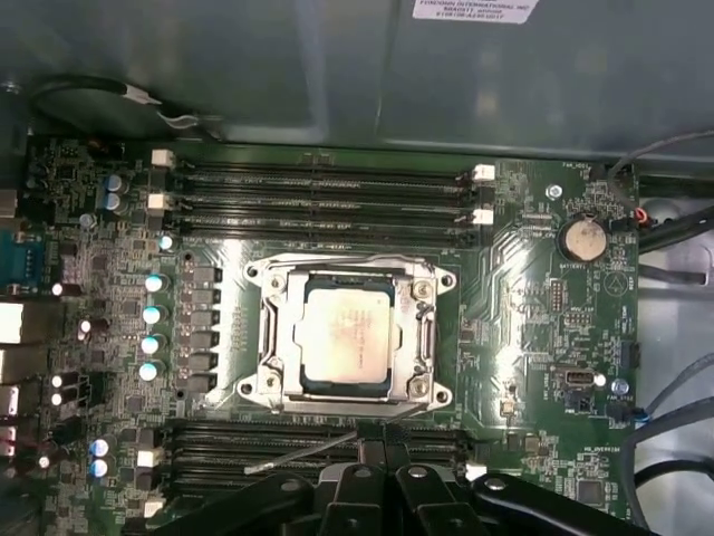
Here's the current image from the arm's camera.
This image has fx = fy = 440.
**Tell me how far into the scene the cpu @ (347,338) sits, measured from the camera. [mm] Return JSON.**
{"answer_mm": 208}

**Tell me whether the surface at (464,40) is closer to the camera than the surface at (295,289). Return JSON.**
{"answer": true}

**How far back from the lens is the surface at (369,318) in mm? Return JSON.**
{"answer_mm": 209}

**Checking: how far is the surface at (37,413) from my camera right now in mm? Return JSON.**
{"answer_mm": 211}

**Range to the surface at (456,235) in mm? Return JSON.**
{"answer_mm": 215}

**The cpu @ (347,338) and the surface at (37,413): distance in mm? Return JSON.**
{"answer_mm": 155}

**camera to the surface at (201,395) distance pls
[mm] Return JSON.**
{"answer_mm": 214}

**Need depth of the surface at (331,453) from the camera. [mm] Return JSON.**
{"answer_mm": 209}

